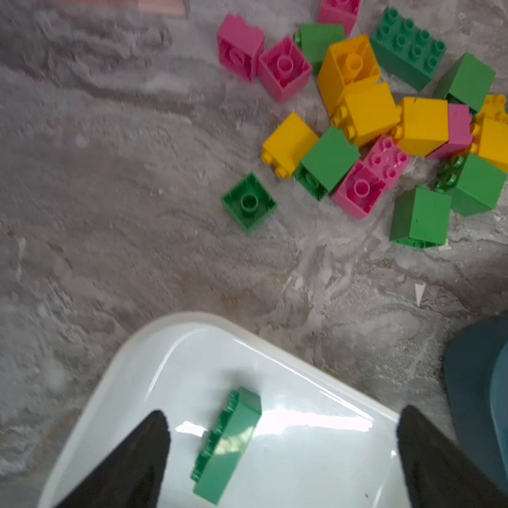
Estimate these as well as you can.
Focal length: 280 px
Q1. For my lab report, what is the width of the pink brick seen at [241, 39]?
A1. 1.3 in or so.

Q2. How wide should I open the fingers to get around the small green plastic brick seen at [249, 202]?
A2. It measures about 1.2 in.

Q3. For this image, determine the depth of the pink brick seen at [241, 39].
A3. Looks like 8.5 in.

